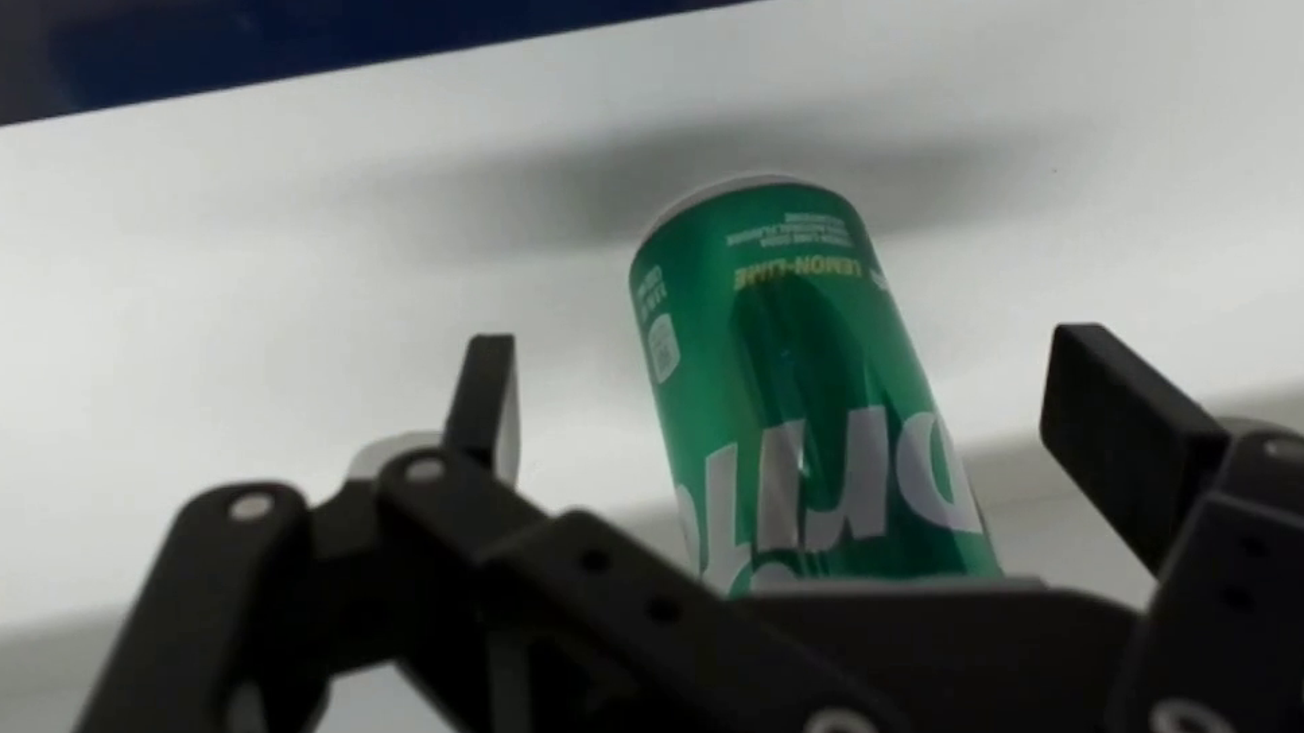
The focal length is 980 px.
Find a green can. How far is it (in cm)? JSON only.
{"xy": [818, 473], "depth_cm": 17.5}
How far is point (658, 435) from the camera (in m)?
0.32
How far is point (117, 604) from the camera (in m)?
0.36
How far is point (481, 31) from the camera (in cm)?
18.0
